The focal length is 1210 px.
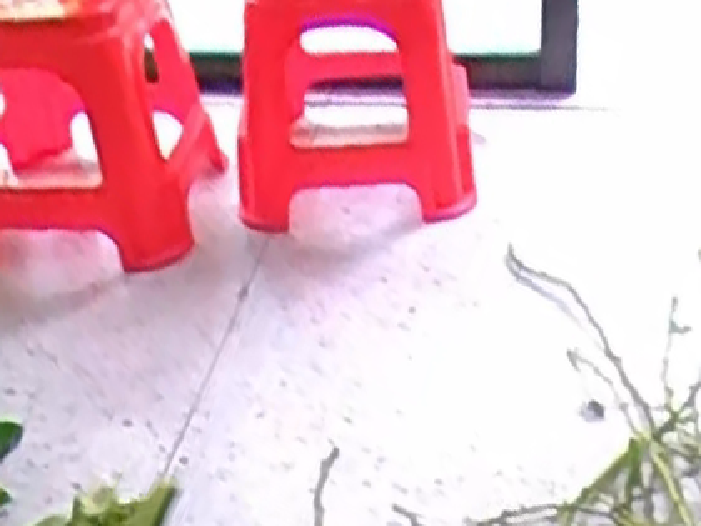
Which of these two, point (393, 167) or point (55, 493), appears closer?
point (55, 493)

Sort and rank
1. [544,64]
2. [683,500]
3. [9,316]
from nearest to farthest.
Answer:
[683,500], [9,316], [544,64]

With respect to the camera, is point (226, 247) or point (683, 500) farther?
point (226, 247)

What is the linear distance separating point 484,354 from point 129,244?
50.7cm

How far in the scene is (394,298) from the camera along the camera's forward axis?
153.8 cm

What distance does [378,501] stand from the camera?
122.6 cm

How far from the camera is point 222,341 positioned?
152.1 centimetres

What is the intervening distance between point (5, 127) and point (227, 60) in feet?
1.292

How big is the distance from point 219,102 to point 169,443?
0.676 m

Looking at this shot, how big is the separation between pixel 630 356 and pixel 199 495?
20.40 inches

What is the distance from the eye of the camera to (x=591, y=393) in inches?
54.07

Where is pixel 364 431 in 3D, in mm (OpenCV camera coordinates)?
(16, 186, 1331)

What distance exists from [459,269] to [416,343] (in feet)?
0.476

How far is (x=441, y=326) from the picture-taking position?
4.863 ft

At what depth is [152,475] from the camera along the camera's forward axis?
129.8cm

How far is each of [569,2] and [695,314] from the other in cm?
68.9

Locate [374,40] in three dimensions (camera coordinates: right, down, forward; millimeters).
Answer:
(31, -284, 1554)

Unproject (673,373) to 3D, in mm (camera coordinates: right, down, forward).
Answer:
(355, 121, 1327)

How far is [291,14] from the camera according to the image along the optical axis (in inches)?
61.23

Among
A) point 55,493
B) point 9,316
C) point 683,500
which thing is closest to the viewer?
point 683,500

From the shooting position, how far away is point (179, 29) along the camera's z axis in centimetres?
179.2

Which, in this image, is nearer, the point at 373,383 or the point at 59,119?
the point at 373,383

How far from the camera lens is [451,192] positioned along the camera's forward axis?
5.511ft
